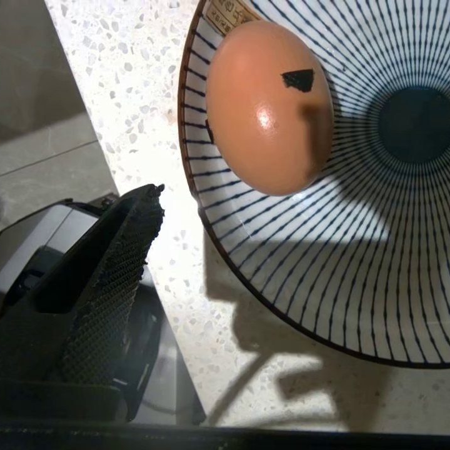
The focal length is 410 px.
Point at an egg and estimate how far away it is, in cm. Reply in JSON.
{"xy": [267, 89], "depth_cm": 12.2}
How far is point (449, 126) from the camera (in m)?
0.160
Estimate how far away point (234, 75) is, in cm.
12.5
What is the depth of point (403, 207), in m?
0.165
